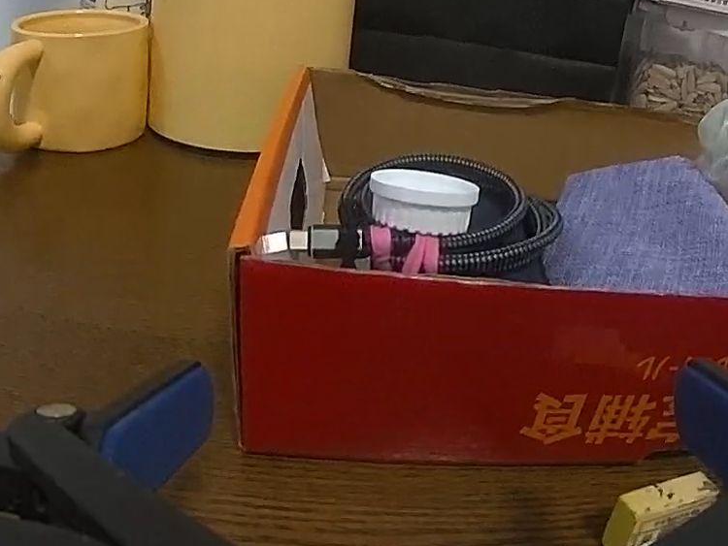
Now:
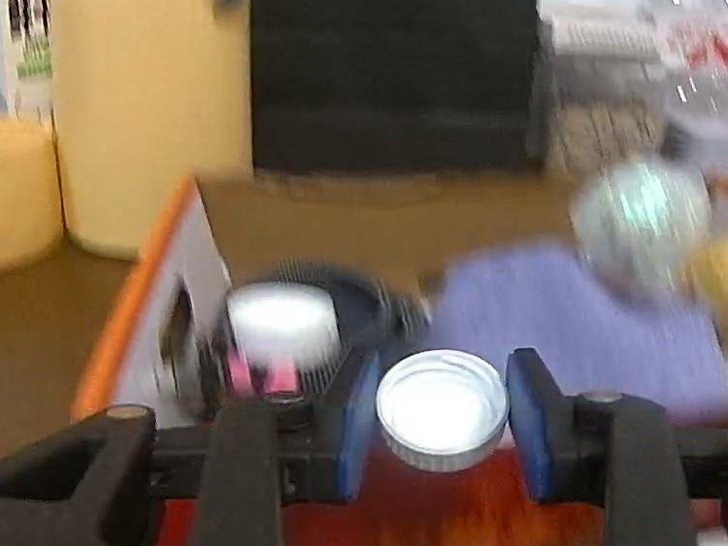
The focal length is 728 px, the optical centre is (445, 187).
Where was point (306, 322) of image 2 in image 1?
[449, 197]
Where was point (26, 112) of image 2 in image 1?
[116, 6]
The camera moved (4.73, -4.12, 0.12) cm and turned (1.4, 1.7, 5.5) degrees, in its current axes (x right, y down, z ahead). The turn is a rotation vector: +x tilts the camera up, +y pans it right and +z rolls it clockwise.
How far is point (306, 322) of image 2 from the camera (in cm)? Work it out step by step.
In image 1: (449, 197)
Lens distortion: small
Corrected for the turn = (449, 197) rotated by (-1.4, -1.7, -5.5) degrees = (429, 215)
Shift in x = 429 - 306 = 123 px
Pixels from centre = 429 - 445 = -16 px
Depth = (focal length × move right - pixels from centre × move ahead) / shift = (728 × 4.73 - (-16) × 0.12) / 123 = (3443.44 - (-1.92)) / 123 = 3445.36 / 123 = 28.0 cm
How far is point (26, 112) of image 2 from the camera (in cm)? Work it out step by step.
In image 1: (116, 6)
Lens distortion: too large to triangulate
Estimated depth ≈ 48.3 cm
